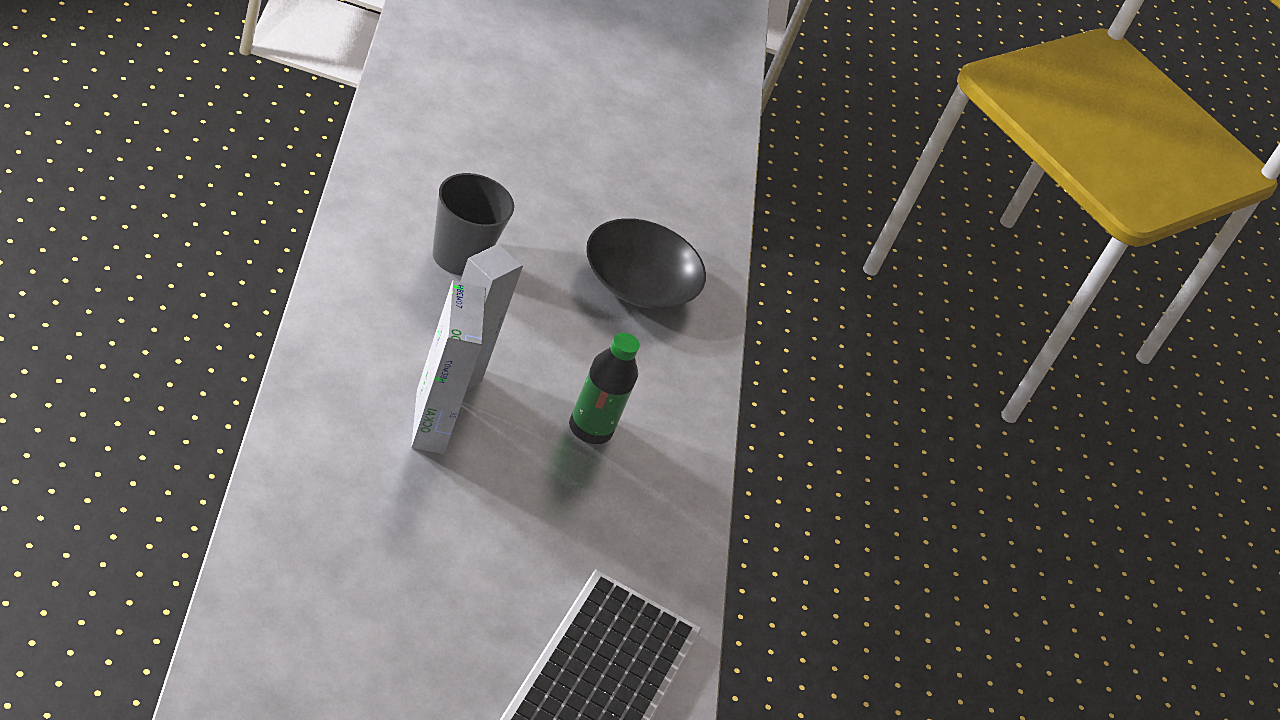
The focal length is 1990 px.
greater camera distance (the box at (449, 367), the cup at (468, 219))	the cup
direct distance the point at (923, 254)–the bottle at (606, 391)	161 centimeters
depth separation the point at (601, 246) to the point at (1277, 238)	160 centimeters
